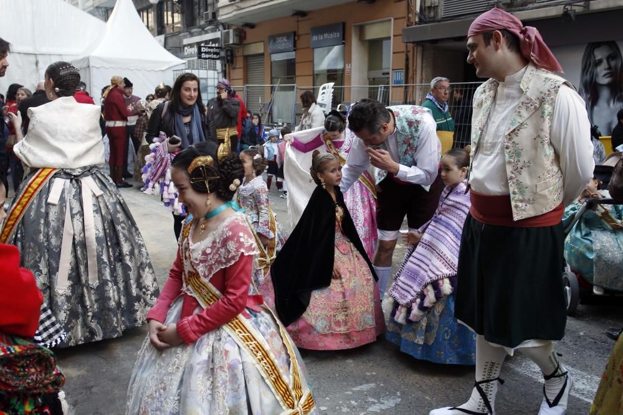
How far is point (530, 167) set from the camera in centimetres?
249

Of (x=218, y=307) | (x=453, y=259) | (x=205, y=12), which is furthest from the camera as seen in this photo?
(x=205, y=12)

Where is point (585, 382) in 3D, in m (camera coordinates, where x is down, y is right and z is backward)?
(1.05, 1.65, -3.34)

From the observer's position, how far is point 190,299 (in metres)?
2.44

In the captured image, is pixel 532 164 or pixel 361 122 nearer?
pixel 532 164

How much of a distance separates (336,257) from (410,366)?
85cm

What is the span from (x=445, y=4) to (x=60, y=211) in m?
11.0

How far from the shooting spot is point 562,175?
2.54 meters

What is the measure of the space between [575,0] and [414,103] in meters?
3.52

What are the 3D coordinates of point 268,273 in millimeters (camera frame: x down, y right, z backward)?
(477, -313, -4008)

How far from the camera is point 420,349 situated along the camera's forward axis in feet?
11.4

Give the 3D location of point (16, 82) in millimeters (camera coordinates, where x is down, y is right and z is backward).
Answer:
(-3254, -7666, -14430)

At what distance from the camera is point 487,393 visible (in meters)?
2.82

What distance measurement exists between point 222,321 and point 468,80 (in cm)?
1268

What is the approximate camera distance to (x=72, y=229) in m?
3.67

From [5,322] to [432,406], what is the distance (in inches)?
87.8

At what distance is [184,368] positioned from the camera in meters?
2.22

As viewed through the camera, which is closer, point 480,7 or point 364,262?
point 364,262

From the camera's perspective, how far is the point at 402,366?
11.7ft

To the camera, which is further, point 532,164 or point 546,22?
point 546,22

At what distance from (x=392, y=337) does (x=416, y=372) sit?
0.30 m

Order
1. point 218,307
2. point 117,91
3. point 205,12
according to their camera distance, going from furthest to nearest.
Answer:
1. point 205,12
2. point 117,91
3. point 218,307

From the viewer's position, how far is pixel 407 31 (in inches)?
514
